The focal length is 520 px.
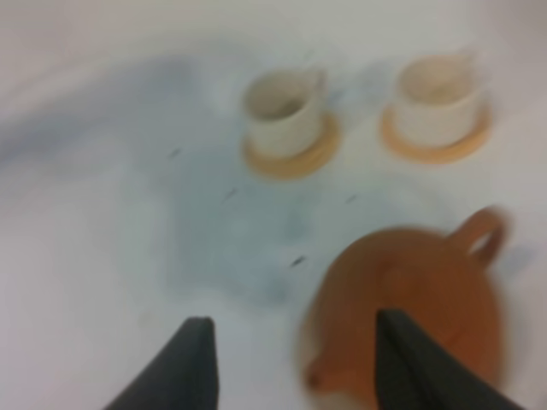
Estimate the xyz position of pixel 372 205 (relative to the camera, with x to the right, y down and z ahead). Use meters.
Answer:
(0.064, 0.000, 0.344)

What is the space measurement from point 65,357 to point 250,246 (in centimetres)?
13.5

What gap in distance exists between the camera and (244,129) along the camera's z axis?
0.42 metres

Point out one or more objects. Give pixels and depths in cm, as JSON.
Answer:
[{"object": "orange coaster", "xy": [435, 155], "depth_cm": 34.8}]

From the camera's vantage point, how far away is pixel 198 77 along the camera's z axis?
47.9 centimetres

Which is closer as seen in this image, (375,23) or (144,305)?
(144,305)

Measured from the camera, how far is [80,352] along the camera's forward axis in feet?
1.08

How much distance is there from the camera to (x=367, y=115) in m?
0.40

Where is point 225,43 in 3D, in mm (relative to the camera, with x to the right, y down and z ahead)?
(-48, -155, 500)

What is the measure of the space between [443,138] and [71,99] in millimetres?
347

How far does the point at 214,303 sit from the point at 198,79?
23.6cm

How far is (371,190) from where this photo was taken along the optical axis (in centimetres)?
35.1

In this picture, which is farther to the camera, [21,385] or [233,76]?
[233,76]

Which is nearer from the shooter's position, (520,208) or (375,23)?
(520,208)

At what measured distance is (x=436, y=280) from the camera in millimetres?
250

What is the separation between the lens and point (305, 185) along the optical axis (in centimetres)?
36.9

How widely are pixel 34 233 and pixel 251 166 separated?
174mm

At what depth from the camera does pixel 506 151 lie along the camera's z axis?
0.34 meters
